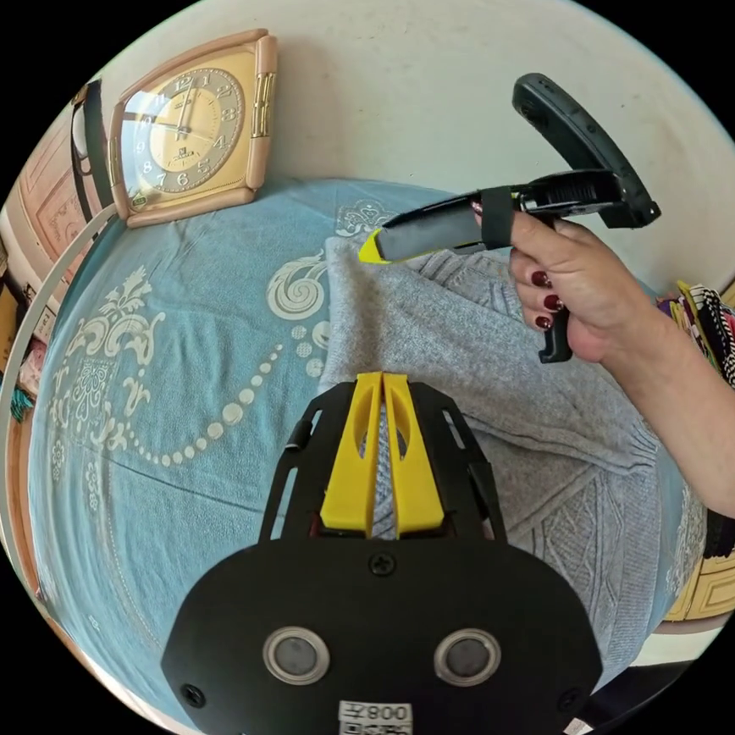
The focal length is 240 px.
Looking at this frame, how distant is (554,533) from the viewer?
137mm

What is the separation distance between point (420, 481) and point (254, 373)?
177mm

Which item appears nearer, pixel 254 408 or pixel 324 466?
pixel 324 466

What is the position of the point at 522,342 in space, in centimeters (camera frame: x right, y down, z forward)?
(16.3, -2.9, 21.9)

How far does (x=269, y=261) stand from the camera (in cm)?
26.1

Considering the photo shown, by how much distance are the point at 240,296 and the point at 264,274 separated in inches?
1.50

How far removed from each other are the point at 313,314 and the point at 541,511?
276mm

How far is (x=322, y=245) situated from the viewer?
27.7 centimetres

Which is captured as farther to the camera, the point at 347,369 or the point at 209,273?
the point at 209,273

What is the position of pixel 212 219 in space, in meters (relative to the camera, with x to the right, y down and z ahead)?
(-0.263, -0.250, 0.309)

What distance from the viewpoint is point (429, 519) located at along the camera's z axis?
5.7 cm

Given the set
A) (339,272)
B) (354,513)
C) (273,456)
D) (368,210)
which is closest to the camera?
(354,513)

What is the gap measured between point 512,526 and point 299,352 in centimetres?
23.1

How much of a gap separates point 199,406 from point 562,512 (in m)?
0.346

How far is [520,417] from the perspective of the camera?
0.580 ft

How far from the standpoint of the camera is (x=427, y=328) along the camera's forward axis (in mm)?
218

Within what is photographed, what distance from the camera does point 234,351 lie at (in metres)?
0.207

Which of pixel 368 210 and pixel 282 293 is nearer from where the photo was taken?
pixel 282 293

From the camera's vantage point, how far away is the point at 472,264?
26.5 centimetres

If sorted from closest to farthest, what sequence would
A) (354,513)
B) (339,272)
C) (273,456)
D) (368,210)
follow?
(354,513) < (273,456) < (339,272) < (368,210)

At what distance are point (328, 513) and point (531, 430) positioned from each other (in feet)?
0.619

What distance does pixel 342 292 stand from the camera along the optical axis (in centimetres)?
21.7

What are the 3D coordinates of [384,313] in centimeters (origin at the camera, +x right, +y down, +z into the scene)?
(1.6, -5.0, 21.8)
